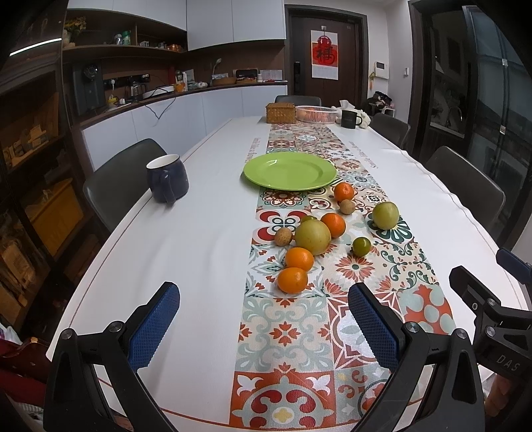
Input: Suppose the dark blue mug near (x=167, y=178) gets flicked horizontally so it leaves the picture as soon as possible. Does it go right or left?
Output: left
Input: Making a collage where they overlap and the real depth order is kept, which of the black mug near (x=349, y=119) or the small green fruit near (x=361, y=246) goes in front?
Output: the small green fruit
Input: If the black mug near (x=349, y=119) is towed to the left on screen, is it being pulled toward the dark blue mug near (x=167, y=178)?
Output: yes
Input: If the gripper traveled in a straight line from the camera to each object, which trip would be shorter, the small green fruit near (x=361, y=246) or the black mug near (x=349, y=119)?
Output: the small green fruit
